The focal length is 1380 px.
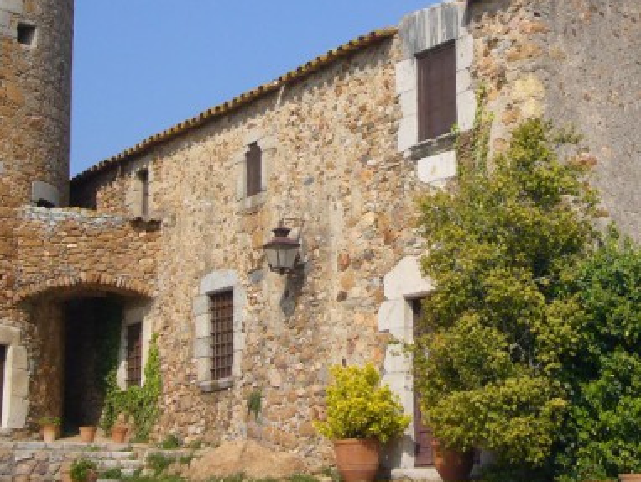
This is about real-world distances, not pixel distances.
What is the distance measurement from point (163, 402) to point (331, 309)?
15.3 feet

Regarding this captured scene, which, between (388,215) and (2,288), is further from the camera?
(2,288)

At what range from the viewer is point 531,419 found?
1301cm

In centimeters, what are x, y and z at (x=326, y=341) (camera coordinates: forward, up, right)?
(1667, -121, 7)

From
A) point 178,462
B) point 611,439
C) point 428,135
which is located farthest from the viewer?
point 178,462

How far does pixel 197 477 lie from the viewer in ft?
56.3

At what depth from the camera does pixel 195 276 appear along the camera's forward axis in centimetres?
1998

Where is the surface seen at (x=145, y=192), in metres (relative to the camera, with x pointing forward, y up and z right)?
(22.07, 0.78, -2.80)

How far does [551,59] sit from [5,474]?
6.92 meters

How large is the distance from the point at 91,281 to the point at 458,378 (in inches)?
334

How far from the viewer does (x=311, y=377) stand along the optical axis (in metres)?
16.9

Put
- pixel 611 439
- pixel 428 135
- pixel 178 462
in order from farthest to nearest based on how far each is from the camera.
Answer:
pixel 178 462, pixel 428 135, pixel 611 439

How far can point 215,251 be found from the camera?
1954cm

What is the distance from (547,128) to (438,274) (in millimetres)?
1839

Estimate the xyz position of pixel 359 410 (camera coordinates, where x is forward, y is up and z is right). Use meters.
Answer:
(14.98, -1.83, 0.43)

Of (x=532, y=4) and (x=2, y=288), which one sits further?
(x=2, y=288)

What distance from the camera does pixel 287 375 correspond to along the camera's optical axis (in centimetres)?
1745

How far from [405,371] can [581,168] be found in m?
3.25

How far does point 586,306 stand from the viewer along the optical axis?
13.2 metres

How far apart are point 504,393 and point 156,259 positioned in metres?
9.24

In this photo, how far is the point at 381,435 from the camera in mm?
14988

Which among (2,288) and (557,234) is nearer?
(557,234)

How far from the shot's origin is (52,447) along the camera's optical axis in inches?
580
